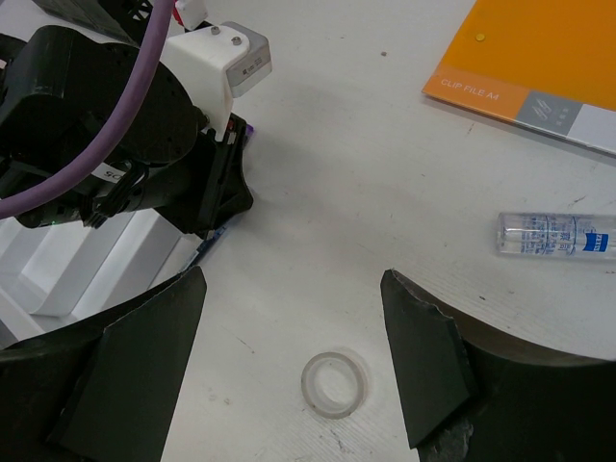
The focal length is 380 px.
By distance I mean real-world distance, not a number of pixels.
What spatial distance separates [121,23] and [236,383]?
466mm

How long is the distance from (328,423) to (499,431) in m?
0.270

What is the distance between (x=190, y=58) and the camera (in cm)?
23.6

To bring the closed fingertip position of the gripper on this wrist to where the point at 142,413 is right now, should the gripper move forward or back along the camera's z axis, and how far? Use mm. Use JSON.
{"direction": "back", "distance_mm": 53}

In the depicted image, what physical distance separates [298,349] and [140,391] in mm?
246

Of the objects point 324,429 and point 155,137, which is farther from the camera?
point 324,429

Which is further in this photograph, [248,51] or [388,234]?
[388,234]

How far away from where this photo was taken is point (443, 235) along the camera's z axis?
0.323 m

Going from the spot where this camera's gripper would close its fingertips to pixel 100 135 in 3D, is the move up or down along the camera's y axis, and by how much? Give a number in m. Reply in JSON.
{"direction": "up", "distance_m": 0.053}

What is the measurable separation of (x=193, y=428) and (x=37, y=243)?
302 mm

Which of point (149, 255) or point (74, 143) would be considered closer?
point (74, 143)

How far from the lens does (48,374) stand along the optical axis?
0.201 ft

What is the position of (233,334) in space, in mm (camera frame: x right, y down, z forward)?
(-70, 91, 353)

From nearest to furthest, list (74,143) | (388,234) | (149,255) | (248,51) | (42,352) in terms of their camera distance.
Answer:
(42,352) → (74,143) → (248,51) → (388,234) → (149,255)

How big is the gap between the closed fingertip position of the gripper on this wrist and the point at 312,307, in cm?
19.5

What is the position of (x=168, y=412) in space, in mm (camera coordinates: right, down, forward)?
(-43, 54, 114)

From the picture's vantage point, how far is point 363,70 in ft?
1.304

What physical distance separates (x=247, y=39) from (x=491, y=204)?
0.761 feet

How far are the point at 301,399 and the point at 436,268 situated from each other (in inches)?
6.25

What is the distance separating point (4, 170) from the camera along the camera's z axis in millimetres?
177

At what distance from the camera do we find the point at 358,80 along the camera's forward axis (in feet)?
1.298

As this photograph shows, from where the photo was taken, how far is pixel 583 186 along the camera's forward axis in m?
0.301

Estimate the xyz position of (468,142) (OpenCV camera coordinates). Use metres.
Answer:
(0.145, -0.085, 0.340)

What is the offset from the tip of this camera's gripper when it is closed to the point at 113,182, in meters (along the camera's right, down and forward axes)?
(-0.089, -0.043, 0.034)

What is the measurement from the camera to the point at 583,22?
1.096 feet

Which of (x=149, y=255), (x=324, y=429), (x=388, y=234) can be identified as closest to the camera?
(x=324, y=429)

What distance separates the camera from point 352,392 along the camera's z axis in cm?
30.7
